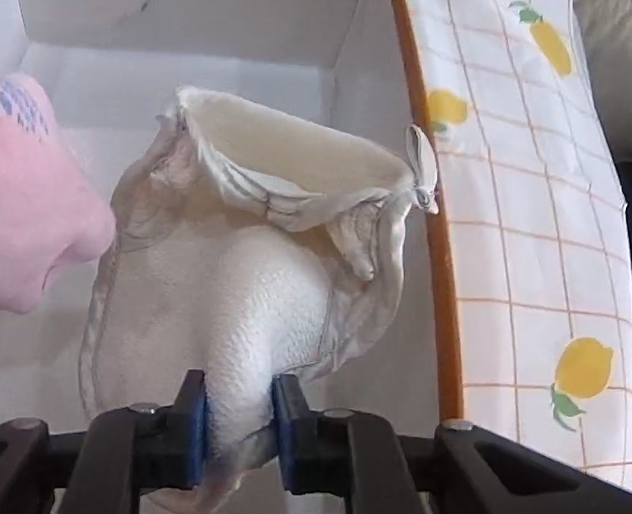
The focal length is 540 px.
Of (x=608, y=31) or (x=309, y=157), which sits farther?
(x=608, y=31)

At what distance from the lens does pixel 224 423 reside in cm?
11.8

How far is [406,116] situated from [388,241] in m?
0.087

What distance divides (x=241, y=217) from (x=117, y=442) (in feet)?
0.268

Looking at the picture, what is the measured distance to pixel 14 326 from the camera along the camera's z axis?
0.233 m

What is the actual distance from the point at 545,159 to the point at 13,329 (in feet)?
1.163

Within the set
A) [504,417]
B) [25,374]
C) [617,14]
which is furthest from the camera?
[617,14]

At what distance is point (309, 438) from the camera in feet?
0.318

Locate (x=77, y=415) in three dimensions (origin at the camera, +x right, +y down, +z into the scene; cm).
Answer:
(-10.6, 7.2, 22.4)

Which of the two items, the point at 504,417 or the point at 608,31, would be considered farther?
the point at 608,31

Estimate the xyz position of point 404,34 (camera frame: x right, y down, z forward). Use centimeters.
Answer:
(4.0, -9.5, 22.2)

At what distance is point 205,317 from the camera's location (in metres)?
0.133

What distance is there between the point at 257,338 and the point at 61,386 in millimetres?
145

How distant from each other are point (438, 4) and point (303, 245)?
1.149 feet

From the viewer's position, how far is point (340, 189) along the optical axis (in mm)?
150

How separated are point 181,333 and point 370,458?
0.070m

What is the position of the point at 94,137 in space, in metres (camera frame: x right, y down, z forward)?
(-0.125, -0.069, 0.289)

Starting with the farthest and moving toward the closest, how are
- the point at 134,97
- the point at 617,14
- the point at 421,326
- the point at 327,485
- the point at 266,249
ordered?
the point at 617,14, the point at 134,97, the point at 421,326, the point at 266,249, the point at 327,485

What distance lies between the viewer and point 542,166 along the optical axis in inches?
14.25

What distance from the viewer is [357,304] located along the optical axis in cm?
15.1

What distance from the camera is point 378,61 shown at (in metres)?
0.253

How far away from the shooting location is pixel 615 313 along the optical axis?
32.9 centimetres
